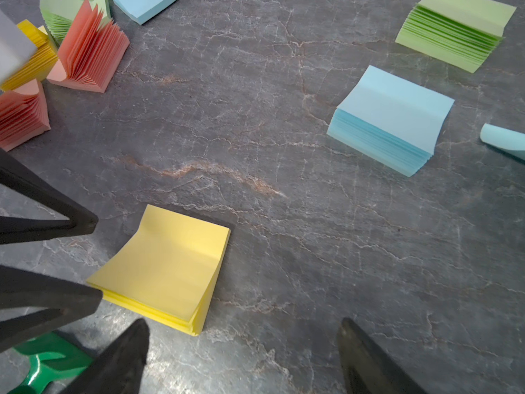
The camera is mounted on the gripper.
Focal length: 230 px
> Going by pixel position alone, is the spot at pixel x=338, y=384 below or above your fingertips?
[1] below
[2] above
1
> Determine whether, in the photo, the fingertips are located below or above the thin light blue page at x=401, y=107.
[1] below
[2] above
1
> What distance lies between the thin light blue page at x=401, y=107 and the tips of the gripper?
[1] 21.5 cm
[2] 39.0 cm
1
